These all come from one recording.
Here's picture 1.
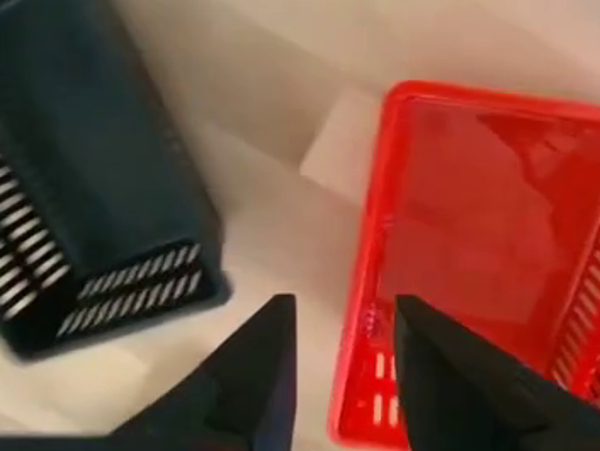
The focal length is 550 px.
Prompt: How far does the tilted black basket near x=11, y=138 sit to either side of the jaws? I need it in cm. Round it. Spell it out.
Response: Left fourteen centimetres.

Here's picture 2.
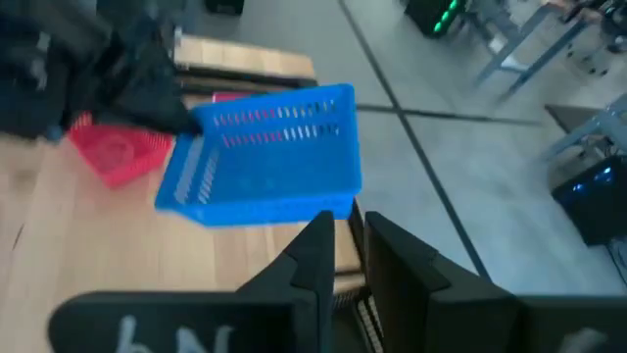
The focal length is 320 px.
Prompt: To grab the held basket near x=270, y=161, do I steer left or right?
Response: Left.

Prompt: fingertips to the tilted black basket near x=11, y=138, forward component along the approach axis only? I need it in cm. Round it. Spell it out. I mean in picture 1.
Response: Fifteen centimetres.

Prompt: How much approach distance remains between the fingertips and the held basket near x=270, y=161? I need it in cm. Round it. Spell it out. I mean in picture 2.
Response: Nineteen centimetres.

